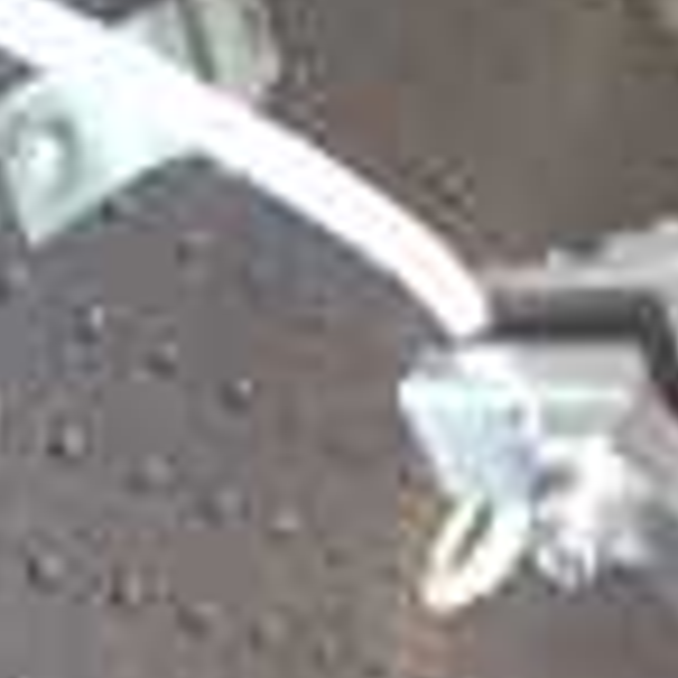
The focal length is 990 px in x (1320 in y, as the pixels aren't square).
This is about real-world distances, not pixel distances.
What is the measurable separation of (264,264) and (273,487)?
50 millimetres

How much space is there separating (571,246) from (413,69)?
9.6cm

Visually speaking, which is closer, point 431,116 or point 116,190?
point 116,190

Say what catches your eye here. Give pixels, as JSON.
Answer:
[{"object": "cable", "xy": [125, 97]}]

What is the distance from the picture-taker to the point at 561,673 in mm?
390

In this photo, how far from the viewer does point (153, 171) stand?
0.868 ft

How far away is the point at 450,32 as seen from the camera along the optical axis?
34.4 centimetres

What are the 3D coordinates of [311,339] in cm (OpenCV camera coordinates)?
(-0.9, 0.0, 30.1)

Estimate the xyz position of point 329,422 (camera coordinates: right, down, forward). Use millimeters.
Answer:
(-3, 19, 306)

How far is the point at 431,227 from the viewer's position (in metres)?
0.338

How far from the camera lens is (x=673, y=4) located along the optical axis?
105.6 cm

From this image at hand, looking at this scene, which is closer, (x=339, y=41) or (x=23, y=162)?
(x=23, y=162)

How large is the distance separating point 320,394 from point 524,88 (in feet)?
0.437

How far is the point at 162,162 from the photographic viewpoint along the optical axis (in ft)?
0.873

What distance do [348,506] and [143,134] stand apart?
112 mm

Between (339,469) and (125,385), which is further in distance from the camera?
(339,469)

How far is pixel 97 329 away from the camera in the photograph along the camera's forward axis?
0.253 metres

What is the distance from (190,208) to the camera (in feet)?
0.894
